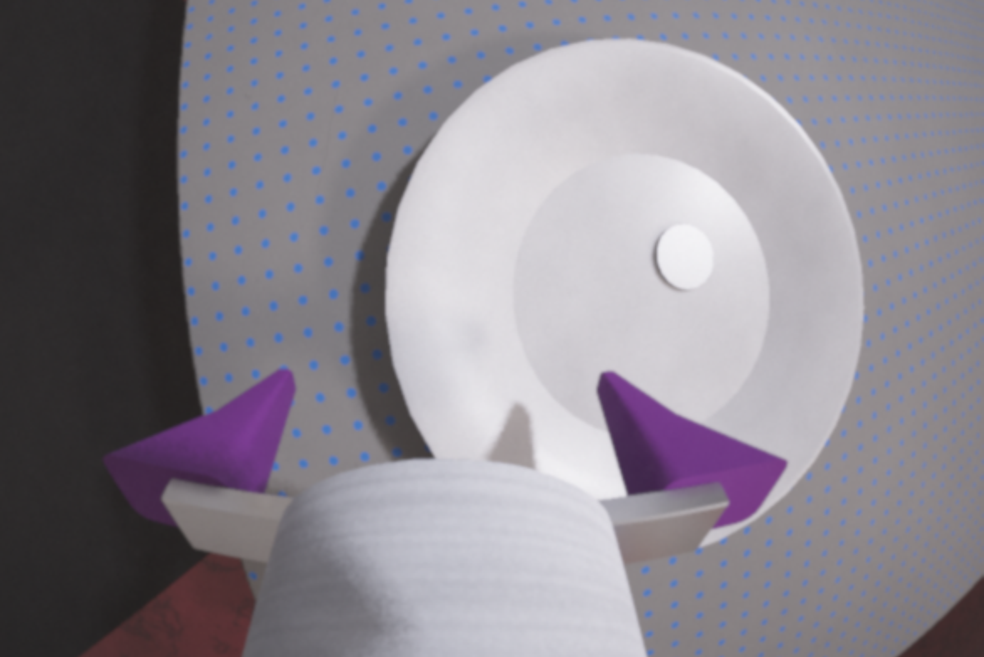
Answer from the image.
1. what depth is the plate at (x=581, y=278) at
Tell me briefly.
The camera is 14.7 centimetres from the plate at (x=581, y=278).
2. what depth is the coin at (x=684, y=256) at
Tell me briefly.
The camera is 14.4 centimetres from the coin at (x=684, y=256).
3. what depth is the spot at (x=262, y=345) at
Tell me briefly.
The camera is 15.2 centimetres from the spot at (x=262, y=345).
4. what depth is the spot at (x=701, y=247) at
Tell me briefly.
The camera is 14.4 centimetres from the spot at (x=701, y=247).
